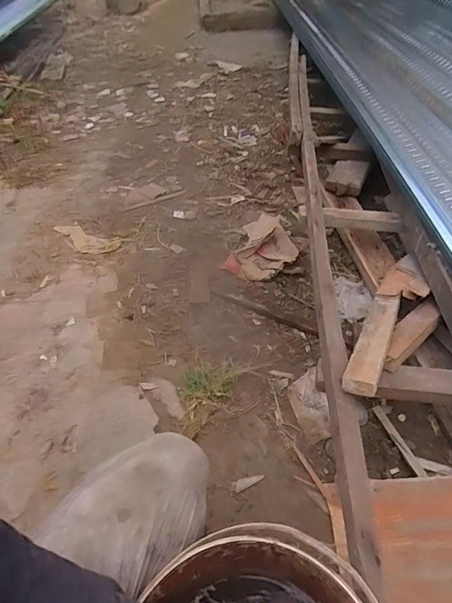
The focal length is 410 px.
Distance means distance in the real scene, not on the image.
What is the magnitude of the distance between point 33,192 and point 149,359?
1.035 meters

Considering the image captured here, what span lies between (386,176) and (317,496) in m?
1.163

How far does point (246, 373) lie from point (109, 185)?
1.103 meters

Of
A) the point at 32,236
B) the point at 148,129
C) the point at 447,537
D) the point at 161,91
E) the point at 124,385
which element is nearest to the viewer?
the point at 447,537

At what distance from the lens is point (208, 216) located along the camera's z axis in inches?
61.91

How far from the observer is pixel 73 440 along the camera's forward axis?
3.123 ft

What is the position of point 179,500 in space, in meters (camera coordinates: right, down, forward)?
(-0.065, 0.280, 0.575)

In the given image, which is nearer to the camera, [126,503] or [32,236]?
[126,503]

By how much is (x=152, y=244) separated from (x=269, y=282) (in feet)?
1.510

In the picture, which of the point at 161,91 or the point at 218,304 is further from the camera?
the point at 161,91

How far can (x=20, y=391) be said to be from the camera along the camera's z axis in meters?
1.047

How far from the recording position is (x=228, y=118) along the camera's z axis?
2.229 meters

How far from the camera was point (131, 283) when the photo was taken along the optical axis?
1.304m

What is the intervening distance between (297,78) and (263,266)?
1122 mm

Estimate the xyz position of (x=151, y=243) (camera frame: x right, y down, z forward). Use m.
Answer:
(-0.267, -0.209, 1.466)

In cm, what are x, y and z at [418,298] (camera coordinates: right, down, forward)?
(46.6, -0.8, 98.8)

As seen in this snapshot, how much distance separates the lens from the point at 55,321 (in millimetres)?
1188

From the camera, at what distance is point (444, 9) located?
7.079 feet

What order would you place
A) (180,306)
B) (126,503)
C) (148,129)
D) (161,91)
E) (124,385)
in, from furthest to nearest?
(161,91) > (148,129) > (180,306) > (124,385) > (126,503)

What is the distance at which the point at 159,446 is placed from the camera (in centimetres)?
61.6

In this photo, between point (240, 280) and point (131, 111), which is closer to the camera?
point (240, 280)

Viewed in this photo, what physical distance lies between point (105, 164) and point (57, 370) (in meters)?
1.117

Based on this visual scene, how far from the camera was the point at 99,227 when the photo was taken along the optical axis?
5.000 ft
